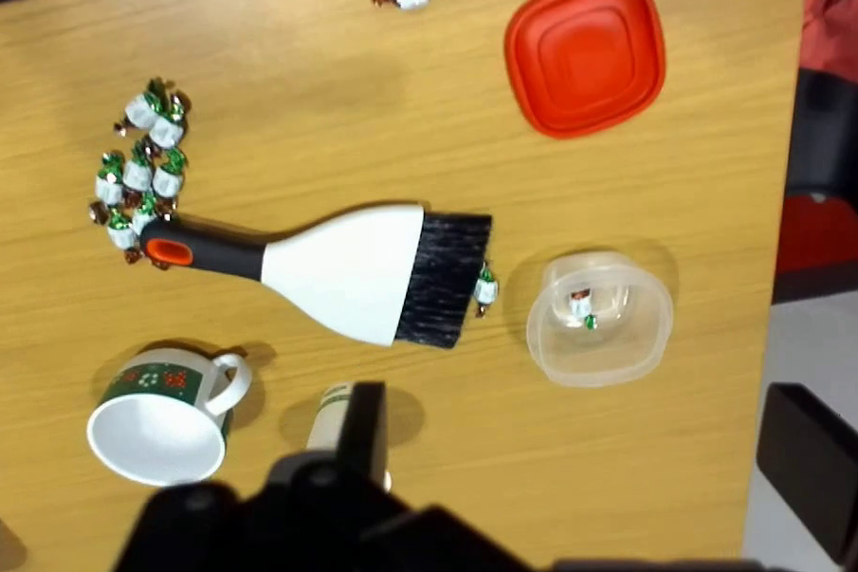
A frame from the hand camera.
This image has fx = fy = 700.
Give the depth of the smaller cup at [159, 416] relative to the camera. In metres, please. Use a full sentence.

The smaller cup at [159, 416] appears at a camera distance of 0.706 metres.

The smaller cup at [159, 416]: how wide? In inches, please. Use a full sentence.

The real width of the smaller cup at [159, 416] is roughly 4.3 inches.

